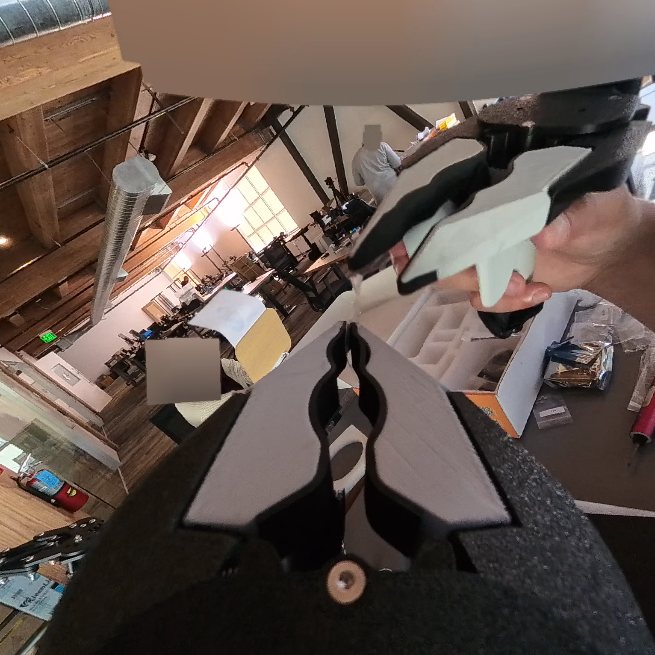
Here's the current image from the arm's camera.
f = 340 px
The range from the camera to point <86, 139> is 477 centimeters.
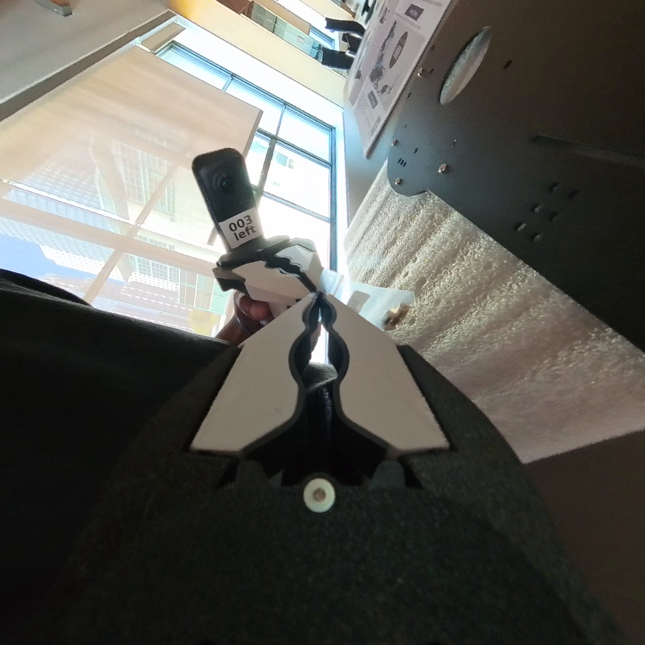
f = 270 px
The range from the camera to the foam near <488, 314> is 12 centimeters.
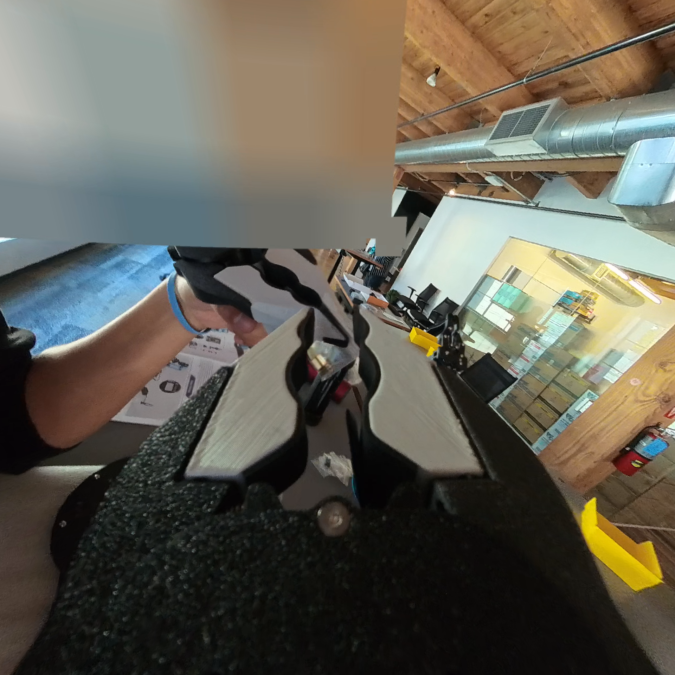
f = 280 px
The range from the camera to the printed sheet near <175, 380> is 55 centimeters.
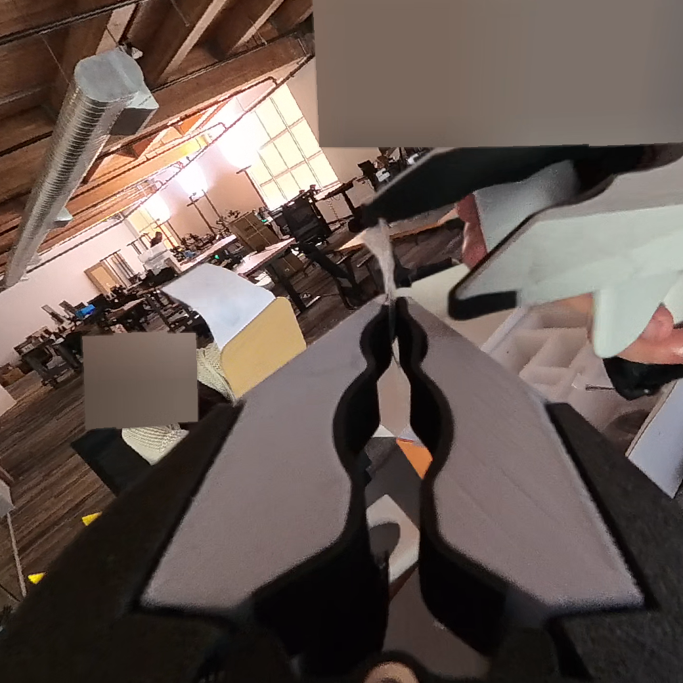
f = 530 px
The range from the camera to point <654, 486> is 7 centimeters.
